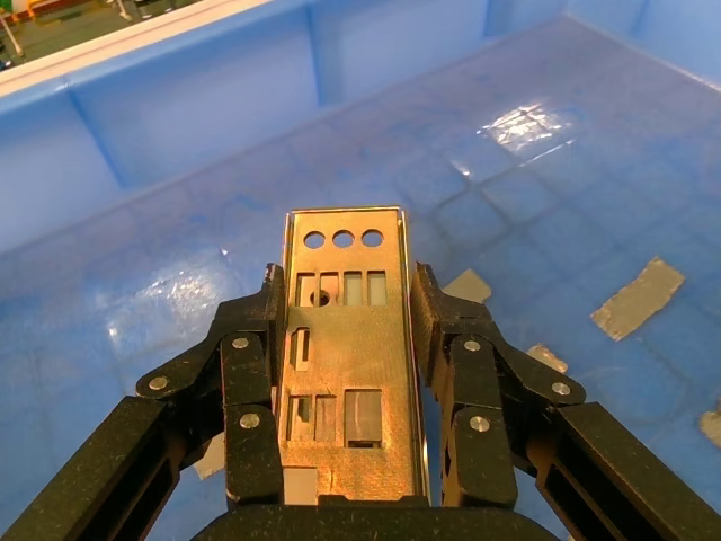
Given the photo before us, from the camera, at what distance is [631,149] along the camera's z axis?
0.889 feet

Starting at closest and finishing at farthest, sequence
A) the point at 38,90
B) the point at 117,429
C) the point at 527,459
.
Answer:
the point at 117,429
the point at 527,459
the point at 38,90

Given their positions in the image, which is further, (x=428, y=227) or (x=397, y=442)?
(x=428, y=227)

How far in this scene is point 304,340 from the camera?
16.0cm

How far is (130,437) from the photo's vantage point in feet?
0.291

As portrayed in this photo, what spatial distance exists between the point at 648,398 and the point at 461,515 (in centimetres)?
15.0

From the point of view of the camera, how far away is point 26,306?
0.784 feet

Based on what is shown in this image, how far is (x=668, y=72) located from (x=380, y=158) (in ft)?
0.601

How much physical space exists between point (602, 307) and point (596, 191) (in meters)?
0.070

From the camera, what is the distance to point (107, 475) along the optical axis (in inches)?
3.15

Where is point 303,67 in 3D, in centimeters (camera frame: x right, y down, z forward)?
(-3.3, -11.6, 27.9)

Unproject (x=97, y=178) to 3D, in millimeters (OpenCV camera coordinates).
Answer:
(-146, -51, 261)

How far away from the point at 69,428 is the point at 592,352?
0.218m

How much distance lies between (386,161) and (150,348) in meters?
0.160

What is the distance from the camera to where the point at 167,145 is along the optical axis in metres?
0.269

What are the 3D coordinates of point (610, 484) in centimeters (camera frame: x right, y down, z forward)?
(4.5, 3.9, 9.1)

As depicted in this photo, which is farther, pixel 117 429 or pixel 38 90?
pixel 38 90

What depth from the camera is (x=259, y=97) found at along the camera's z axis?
10.91 inches

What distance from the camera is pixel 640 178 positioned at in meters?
0.258

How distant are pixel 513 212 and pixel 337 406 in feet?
0.493

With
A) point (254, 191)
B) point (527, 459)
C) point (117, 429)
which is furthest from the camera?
point (254, 191)

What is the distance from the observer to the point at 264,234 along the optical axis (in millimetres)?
255

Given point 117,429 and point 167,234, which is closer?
point 117,429
